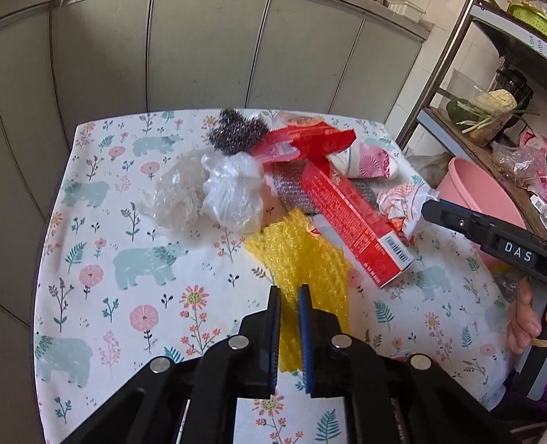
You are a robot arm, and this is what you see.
(1) Kindly provide the distance between the red wrapper at (313, 141) and the pink paper cup at (369, 162).
1) 12.5 cm
2) 5.9 cm
3) 4.0 cm
4) 8.6 cm
Solution: 1
(2) Give me the depth of the metal rack at (449, 52).
1) 45.9 cm
2) 21.5 cm
Solution: 1
(3) distance from camera to the floral tablecloth at (98, 280)?
1) 7.5 cm
2) 16.8 cm
3) 11.3 cm
Solution: 2
(4) Find the distance between the long red carton at (354, 222) and the floral tablecloth at (98, 280).
1) 22.6 cm
2) 37.0 cm
Solution: 1
(5) How far back from the lens is the red wrapper at (313, 141)?
1) 21.2 cm
2) 47.1 cm
3) 31.6 cm
4) 70.2 cm
Solution: 1
(6) Could you estimate how far the long red carton at (354, 222) is from the camera?
1) 43.4 cm
2) 21.8 cm
3) 11.0 cm
Solution: 2
